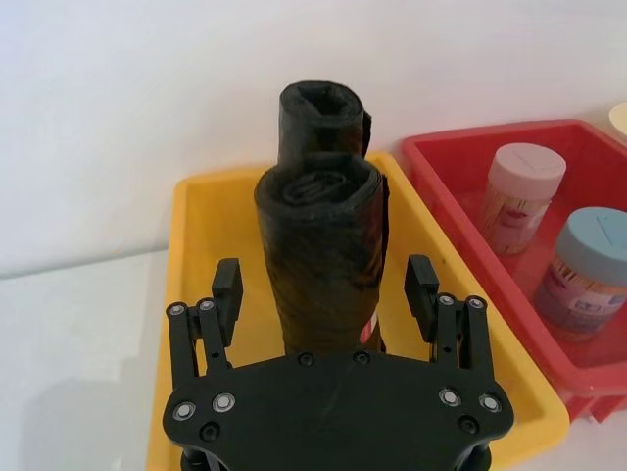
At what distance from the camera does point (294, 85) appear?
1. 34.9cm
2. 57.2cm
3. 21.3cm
3. 21.3cm
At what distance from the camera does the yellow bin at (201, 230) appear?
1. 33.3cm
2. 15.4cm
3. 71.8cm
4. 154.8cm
1. 33.3cm
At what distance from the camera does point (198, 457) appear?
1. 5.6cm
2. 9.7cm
2. 9.7cm
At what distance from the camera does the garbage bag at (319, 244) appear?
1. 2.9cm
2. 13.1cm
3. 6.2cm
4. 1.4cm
2. 13.1cm
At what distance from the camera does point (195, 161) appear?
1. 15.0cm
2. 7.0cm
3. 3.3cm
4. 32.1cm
4. 32.1cm
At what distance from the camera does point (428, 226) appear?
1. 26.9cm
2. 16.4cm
1. 26.9cm
